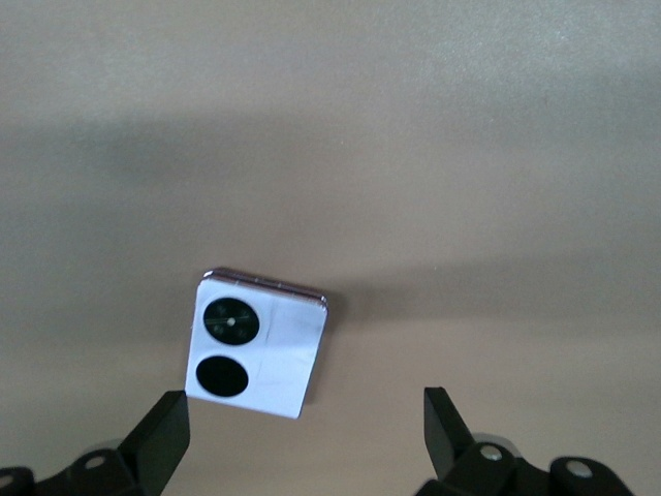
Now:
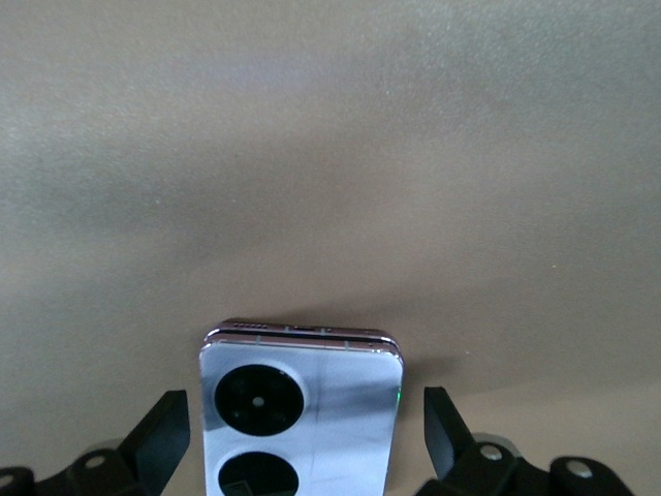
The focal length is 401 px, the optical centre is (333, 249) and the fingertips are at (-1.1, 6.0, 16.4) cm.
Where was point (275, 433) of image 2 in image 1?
[238, 345]
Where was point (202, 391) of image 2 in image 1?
[195, 311]
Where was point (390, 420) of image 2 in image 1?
[315, 348]
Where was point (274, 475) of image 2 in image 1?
[232, 375]
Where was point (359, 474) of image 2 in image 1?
[289, 383]
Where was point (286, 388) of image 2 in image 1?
[249, 316]
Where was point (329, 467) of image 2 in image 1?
[270, 375]
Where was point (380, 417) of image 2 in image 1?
[308, 346]
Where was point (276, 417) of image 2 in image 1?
[240, 334]
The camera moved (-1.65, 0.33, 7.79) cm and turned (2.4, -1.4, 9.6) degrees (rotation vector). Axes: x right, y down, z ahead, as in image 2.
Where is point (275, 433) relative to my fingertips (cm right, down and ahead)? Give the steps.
Match in image 1: (238, 345)
Lens distortion: small
Without the rotation = (238, 345) rotated by (-2.4, 1.4, -9.6) degrees = (266, 376)
Shift in y = 376 - 433 = -57 px
Pixels from centre = 376 - 249 = 127 px
Depth = (focal length · move down - pixels from centre · move ahead) / shift = (401 · 0.33 - 127 · 7.79) / (-57) = (132.33 - 989.33) / (-57) = -857 / (-57) = 15.0 cm
Right of the camera = (x - centre x) · depth / focal length = (275 - 333) · 15.0 / 401 = -2.2 cm
Down from the camera = (y - centre y) · depth / focal length = (433 - 249) · 15.0 / 401 = 6.9 cm
From the fingertips = (right, down, depth) - fingertips = (-2.2, 6.9, 15.0) - (-1.1, 6.0, 16.4) = (-1.1, 0.9, -1.4) cm
Is that point where the fingertips would close? yes
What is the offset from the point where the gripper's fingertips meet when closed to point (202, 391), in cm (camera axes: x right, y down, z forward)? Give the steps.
Match in image 1: (195, 311)
Lens distortion: small
Without the rotation = (195, 311) rotated by (-2.4, 1.4, -9.6) degrees = (218, 349)
Shift in y = 349 - 391 = -42 px
Pixels from centre = 349 - 249 = 100 px
Depth = (focal length · move down - pixels from centre · move ahead) / shift = (401 · 0.33 - 100 · 7.79) / (-42) = (132.33 - 779) / (-42) = -646.67 / (-42) = 15.4 cm
Right of the camera = (x - centre x) · depth / focal length = (202 - 333) · 15.4 / 401 = -5.0 cm
Down from the camera = (y - centre y) · depth / focal length = (391 - 249) · 15.4 / 401 = 5.5 cm
From the fingertips = (right, down, depth) - fingertips = (-5.0, 5.5, 15.4) - (-1.1, 6.0, 16.4) = (-3.9, -0.5, -1.0) cm
Is that point where the fingertips would close? maybe
